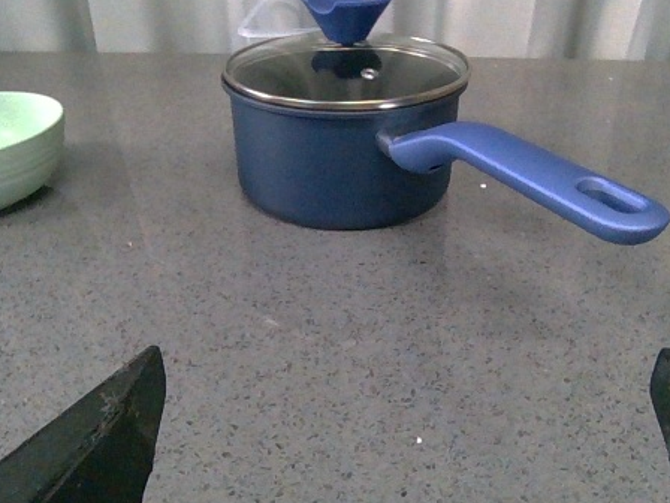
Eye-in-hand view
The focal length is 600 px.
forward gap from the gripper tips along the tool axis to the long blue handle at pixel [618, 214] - 12 centimeters
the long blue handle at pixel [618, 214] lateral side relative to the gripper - Right
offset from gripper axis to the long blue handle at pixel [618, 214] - 9 centimeters to the right, then 4 centimeters down
